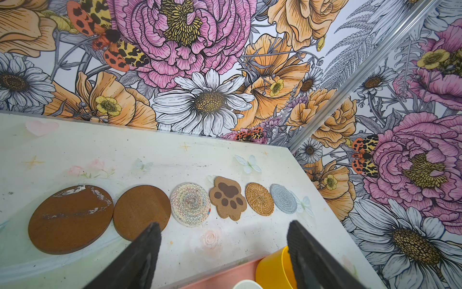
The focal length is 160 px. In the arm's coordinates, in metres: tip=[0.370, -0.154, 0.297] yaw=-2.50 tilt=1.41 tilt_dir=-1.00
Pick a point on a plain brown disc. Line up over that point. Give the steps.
Plain brown disc: pixel (141, 210)
Going straight down, the gripper lands: below the image
Offset right in the image ≈ -0.059 m
Offset up in the image ≈ 0.144 m
Image right, in the arm's axes = (cos(yaw), sin(yaw)) = (cos(-2.50), sin(-2.50)) = (-0.801, -0.598)
Image up, in the arm's axes = (-sin(yaw), cos(yaw)) = (0.598, -0.801)
Move = offset right × image right + offset up × image up = -0.059 × (-0.801, -0.598) + 0.144 × (0.598, -0.801) = (0.133, -0.080) m
New position = tip + move = (0.370, -0.154) + (0.133, -0.080) = (0.503, -0.234) m
Distance to move = √(0.133² + (-0.080)²) = 0.155 m
Lined up already (within 0.02 m)? 0.155 ≥ 0.02, so no
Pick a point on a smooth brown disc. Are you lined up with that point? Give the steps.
Smooth brown disc: pixel (70, 220)
Going straight down, the gripper lands: below the image
Offset right in the image ≈ -0.160 m
Offset up in the image ≈ 0.102 m
Image right, in the arm's axes = (cos(yaw), sin(yaw)) = (cos(-2.50), sin(-2.50)) = (-0.801, -0.598)
Image up, in the arm's axes = (-sin(yaw), cos(yaw)) = (0.598, -0.801)
Move = offset right × image right + offset up × image up = -0.160 × (-0.801, -0.598) + 0.102 × (0.598, -0.801) = (0.189, 0.014) m
New position = tip + move = (0.370, -0.154) + (0.189, 0.014) = (0.559, -0.140) m
Distance to move = √(0.189² + 0.014²) = 0.190 m
Lined up (within 0.02 m)? 0.190 ≥ 0.02, so no
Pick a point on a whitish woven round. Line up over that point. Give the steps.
Whitish woven round: pixel (190, 205)
Going straight down, the gripper lands: below the image
Offset right in the image ≈ 0.041 m
Offset up in the image ≈ 0.185 m
Image right, in the arm's axes = (cos(yaw), sin(yaw)) = (cos(-2.50), sin(-2.50)) = (-0.801, -0.598)
Image up, in the arm's axes = (-sin(yaw), cos(yaw)) = (0.598, -0.801)
Move = offset right × image right + offset up × image up = 0.041 × (-0.801, -0.598) + 0.185 × (0.598, -0.801) = (0.078, -0.173) m
New position = tip + move = (0.370, -0.154) + (0.078, -0.173) = (0.448, -0.327) m
Distance to move = √(0.078² + (-0.173)²) = 0.190 m
Lined up already (within 0.02 m)? 0.190 ≥ 0.02, so no
